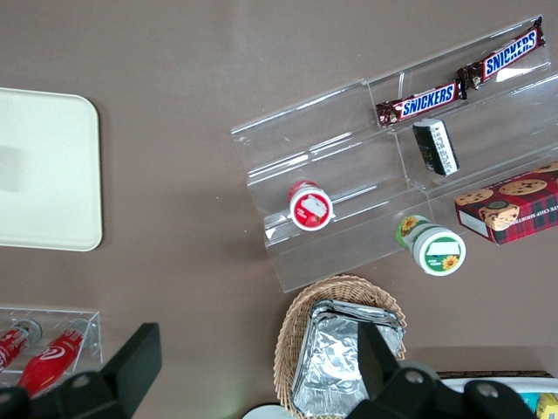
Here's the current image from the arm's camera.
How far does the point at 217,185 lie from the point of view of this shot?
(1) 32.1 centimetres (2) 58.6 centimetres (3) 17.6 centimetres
2
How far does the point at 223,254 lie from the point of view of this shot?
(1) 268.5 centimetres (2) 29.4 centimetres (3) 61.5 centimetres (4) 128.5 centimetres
3
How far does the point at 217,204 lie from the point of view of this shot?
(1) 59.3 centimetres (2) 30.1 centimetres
1
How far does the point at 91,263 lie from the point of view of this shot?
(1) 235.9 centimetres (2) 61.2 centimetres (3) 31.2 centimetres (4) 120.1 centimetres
2
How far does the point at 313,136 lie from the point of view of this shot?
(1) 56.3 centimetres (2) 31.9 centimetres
1
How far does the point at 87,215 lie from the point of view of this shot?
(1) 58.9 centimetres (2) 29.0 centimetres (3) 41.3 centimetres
1
